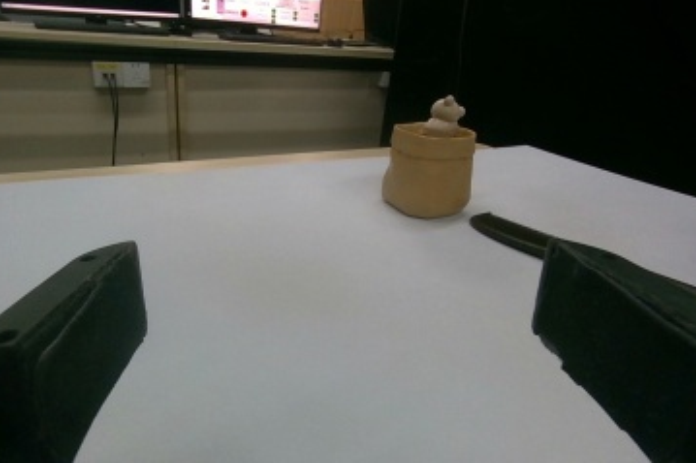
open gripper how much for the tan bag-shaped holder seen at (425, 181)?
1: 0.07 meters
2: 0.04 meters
1
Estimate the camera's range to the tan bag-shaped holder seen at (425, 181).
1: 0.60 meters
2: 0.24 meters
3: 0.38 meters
3
